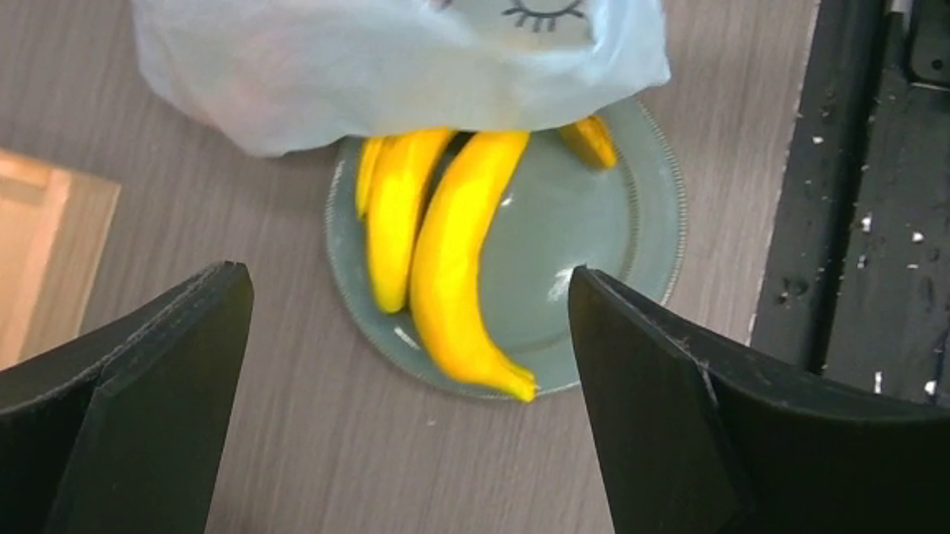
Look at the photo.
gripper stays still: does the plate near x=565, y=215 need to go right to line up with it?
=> Nope.
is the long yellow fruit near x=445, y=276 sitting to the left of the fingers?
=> Nope.
